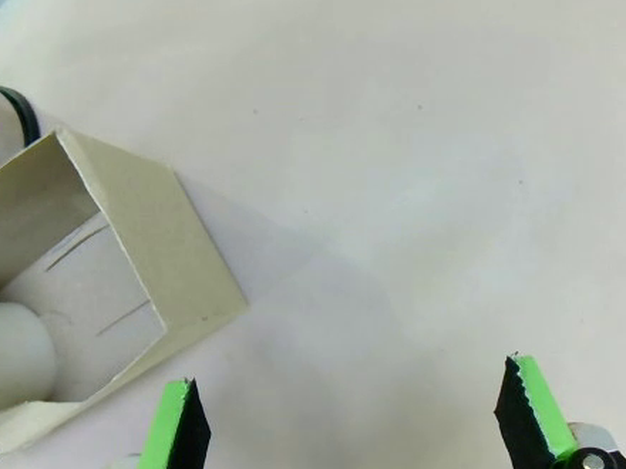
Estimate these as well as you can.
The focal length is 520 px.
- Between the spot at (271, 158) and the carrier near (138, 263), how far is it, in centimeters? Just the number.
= 10.6
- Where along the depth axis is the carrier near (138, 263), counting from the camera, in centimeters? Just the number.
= 16.0
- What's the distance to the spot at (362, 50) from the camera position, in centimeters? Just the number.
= 24.7
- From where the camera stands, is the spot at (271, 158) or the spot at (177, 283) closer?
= spot at (177, 283)
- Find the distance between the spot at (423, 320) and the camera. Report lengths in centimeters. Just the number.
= 23.1
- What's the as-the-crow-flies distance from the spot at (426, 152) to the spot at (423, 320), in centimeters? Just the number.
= 7.8
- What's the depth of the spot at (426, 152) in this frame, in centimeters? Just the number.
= 23.7
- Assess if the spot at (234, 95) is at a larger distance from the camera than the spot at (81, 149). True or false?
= true
